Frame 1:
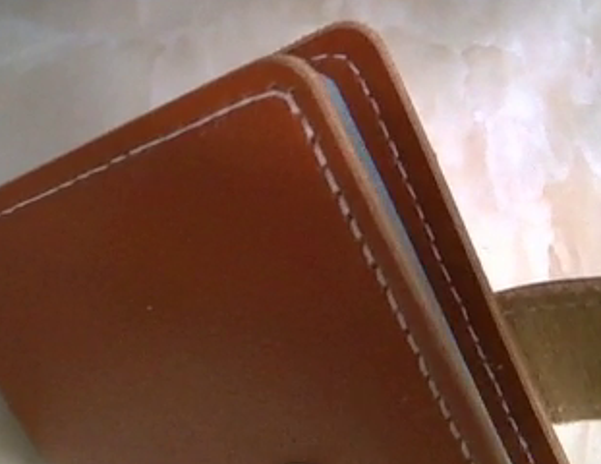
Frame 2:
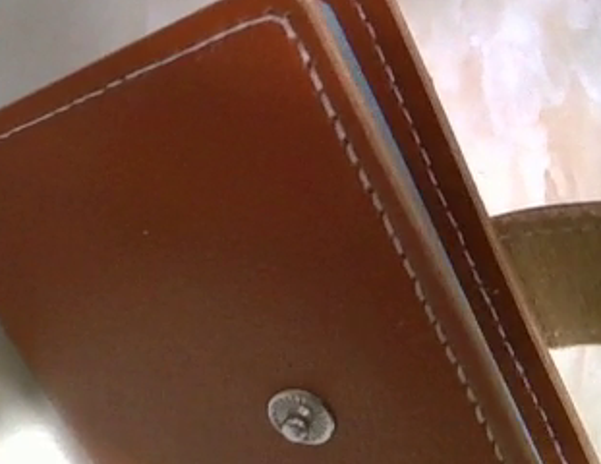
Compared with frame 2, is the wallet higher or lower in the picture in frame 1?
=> lower
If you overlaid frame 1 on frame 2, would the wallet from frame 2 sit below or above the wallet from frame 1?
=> above
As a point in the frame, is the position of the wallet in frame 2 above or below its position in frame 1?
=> above
